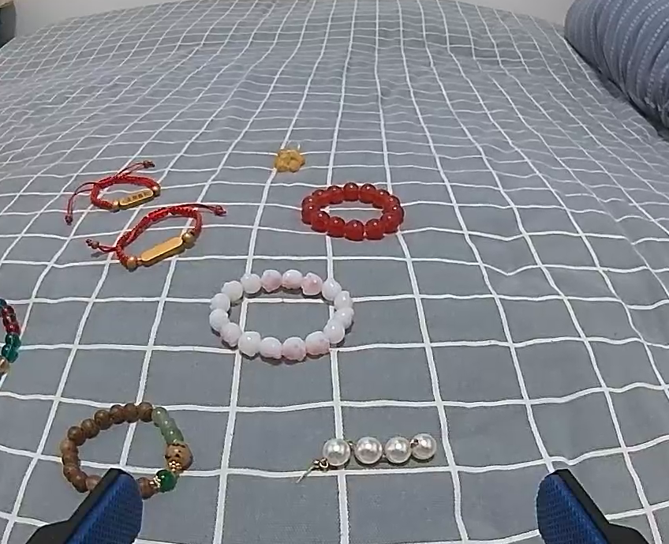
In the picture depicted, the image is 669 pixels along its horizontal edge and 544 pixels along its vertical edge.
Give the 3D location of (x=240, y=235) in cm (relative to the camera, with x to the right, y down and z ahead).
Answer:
(-6.3, -2.5, 32.3)

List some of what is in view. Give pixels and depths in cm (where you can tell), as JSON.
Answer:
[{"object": "four-pearl earring", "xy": [382, 449], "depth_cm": 20.0}, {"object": "grid-patterned bedspread", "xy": [489, 317], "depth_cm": 26.9}, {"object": "brown wooden-bead bracelet", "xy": [126, 449]}]

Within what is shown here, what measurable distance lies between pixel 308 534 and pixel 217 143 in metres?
0.403

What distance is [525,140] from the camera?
1.732 ft

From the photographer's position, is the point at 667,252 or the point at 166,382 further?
the point at 667,252

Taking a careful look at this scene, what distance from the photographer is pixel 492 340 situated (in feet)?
0.837

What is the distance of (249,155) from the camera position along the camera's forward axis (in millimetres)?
449

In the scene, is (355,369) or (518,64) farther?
(518,64)

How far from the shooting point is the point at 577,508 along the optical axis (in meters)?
0.085

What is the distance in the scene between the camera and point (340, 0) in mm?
1041

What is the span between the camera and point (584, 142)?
55.2 centimetres

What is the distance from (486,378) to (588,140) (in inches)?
18.71

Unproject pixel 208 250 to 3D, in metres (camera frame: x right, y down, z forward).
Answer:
(-0.081, -0.015, 0.309)

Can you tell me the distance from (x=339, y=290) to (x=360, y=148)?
0.230 metres

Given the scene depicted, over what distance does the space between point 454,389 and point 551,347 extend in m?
0.069

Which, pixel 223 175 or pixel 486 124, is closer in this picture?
pixel 223 175

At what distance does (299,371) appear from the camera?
237 mm

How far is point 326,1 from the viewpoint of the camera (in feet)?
3.413
